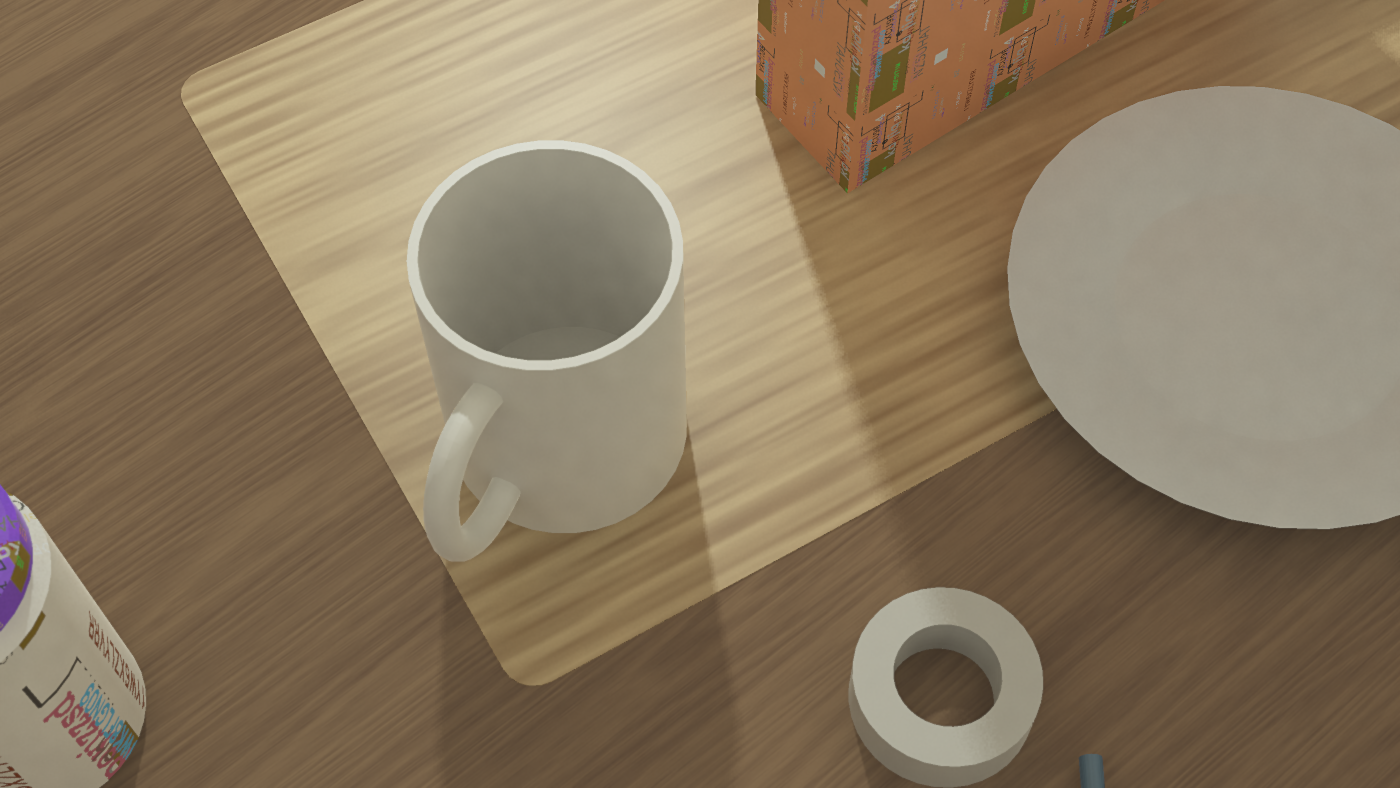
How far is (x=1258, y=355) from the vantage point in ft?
2.071

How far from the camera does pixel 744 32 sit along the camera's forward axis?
0.706m

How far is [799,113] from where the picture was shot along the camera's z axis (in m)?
0.667

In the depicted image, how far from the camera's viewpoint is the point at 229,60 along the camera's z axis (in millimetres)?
700

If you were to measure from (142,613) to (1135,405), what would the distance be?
1.051 ft

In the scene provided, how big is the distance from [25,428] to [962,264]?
317 millimetres

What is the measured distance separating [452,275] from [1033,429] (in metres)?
0.195

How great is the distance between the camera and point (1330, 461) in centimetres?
60.5

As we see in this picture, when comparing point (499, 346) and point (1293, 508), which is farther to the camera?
point (499, 346)

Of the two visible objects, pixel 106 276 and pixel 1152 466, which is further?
pixel 106 276

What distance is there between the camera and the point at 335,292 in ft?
2.132

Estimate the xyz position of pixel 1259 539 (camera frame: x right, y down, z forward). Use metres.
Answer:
(0.177, 0.046, 0.603)

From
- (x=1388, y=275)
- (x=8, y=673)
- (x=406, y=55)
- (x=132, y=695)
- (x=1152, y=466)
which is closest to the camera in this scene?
(x=8, y=673)

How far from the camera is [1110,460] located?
59.8 cm

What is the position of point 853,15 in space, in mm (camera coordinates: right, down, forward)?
(48, -118, 594)

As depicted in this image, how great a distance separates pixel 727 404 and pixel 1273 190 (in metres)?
0.207

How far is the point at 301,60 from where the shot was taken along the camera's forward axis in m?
0.700
